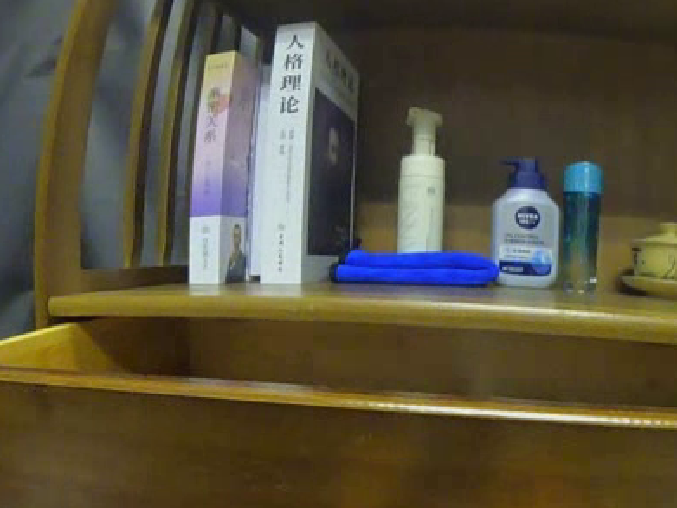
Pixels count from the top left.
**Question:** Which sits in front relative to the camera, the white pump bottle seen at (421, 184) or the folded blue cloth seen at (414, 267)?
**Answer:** The folded blue cloth

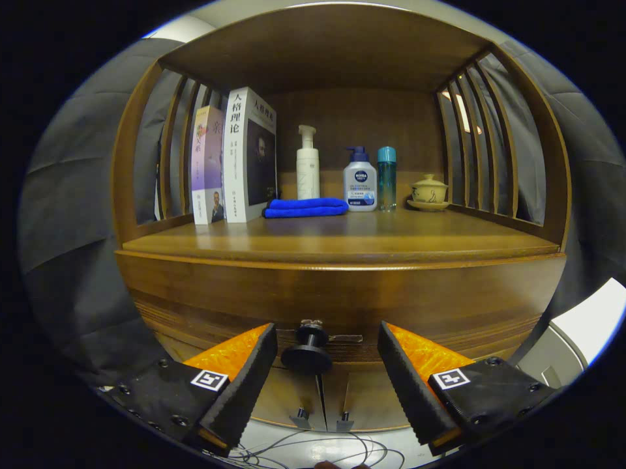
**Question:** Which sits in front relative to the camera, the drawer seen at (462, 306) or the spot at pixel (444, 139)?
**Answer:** The drawer seen at (462, 306)

